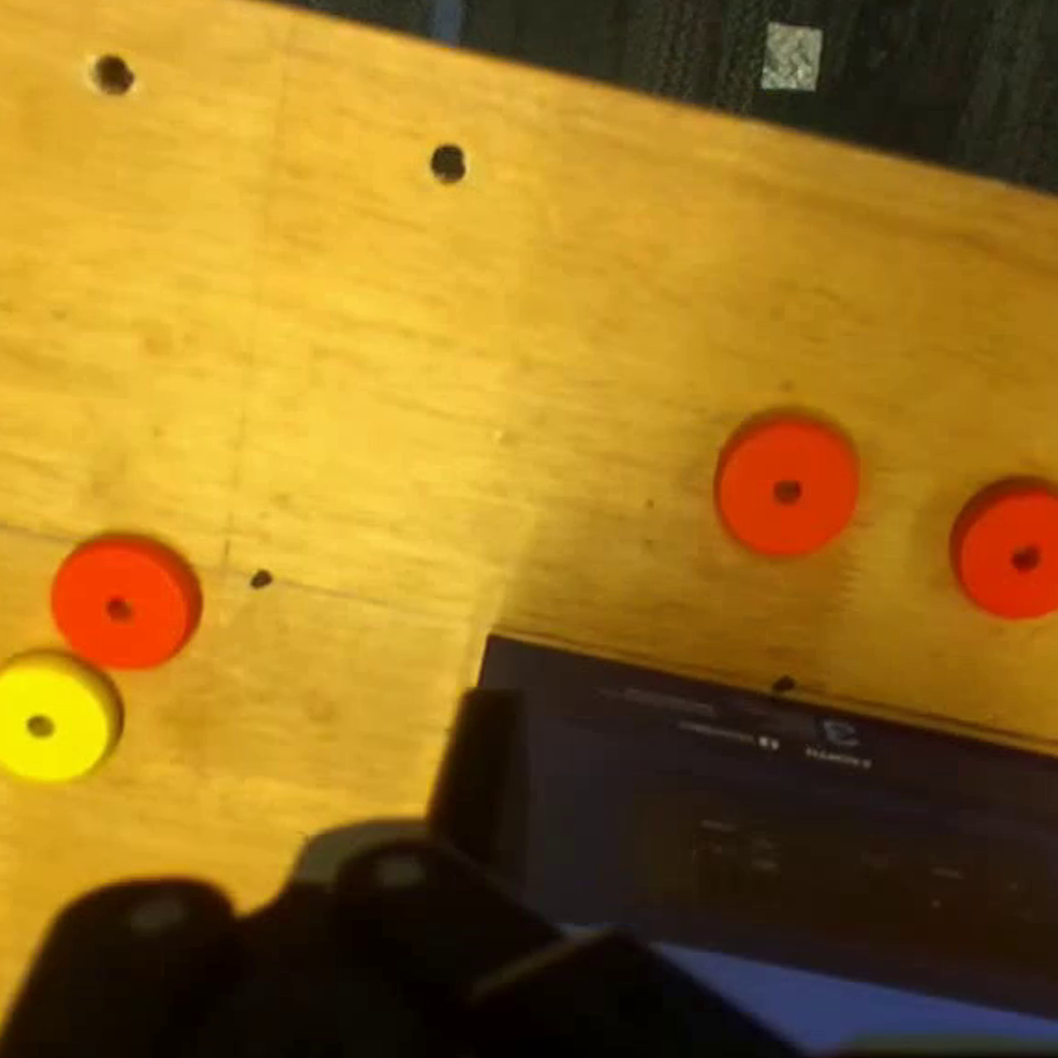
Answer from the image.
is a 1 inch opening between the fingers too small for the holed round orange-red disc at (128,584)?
yes

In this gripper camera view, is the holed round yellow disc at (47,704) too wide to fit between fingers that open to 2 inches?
no

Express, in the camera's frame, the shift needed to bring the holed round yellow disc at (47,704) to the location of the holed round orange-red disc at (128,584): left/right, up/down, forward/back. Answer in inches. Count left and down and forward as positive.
(-1.1, -1.3, -0.5)

